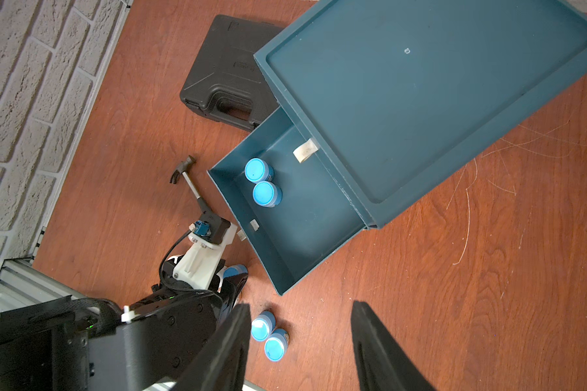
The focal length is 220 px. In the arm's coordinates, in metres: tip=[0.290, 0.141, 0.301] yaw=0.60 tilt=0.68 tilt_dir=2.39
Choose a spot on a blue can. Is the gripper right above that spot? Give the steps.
Blue can: pixel (259, 173)
Spot straight below the gripper: (335, 259)
Offset right in the picture ≈ -0.105 m
Offset up in the picture ≈ 0.121 m
Picture right, in the arm's axes = (cos(yaw), sin(yaw)) = (cos(0.60), sin(0.60)) = (0.825, 0.565)
Picture up, in the arm's axes = (-sin(yaw), cos(yaw)) = (-0.565, 0.825)
Move = offset right × picture right + offset up × picture up = -0.105 × (0.825, 0.565) + 0.121 × (-0.565, 0.825) = (-0.155, 0.041) m
New position = tip + move = (0.290, 0.141) + (-0.155, 0.041) = (0.135, 0.182) m
Distance to move = √((-0.155)² + 0.041²) = 0.160 m
Lined up (within 0.02 m)? 0.160 ≥ 0.02, so no
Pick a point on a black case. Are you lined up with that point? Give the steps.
Black case: pixel (227, 94)
Spot straight below the gripper: (335, 259)
Offset right in the picture ≈ -0.186 m
Offset up in the picture ≈ 0.273 m
Picture right, in the arm's axes = (cos(yaw), sin(yaw)) = (cos(0.60), sin(0.60)) = (0.825, 0.565)
Picture up, in the arm's axes = (-sin(yaw), cos(yaw)) = (-0.565, 0.825)
Move = offset right × picture right + offset up × picture up = -0.186 × (0.825, 0.565) + 0.273 × (-0.565, 0.825) = (-0.308, 0.120) m
New position = tip + move = (0.290, 0.141) + (-0.308, 0.120) = (-0.018, 0.261) m
Distance to move = √((-0.308)² + 0.120²) = 0.331 m
Lined up (within 0.02 m)? 0.331 ≥ 0.02, so no
